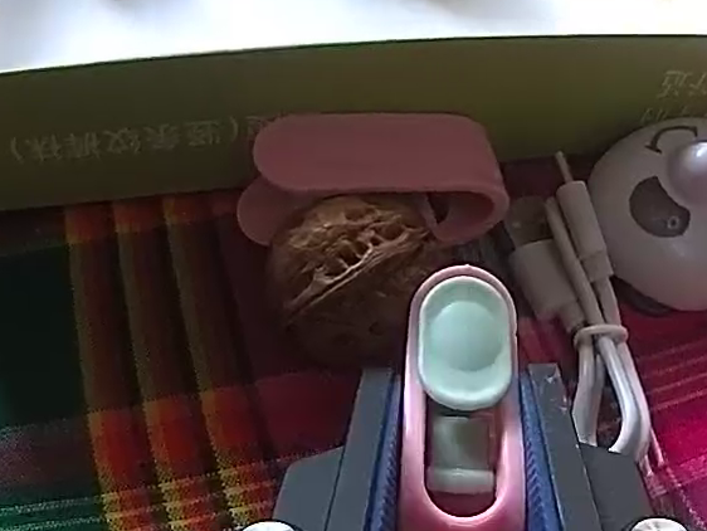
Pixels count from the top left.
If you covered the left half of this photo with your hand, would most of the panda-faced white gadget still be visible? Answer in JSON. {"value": "yes"}
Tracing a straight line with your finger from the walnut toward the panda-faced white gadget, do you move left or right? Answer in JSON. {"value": "right"}
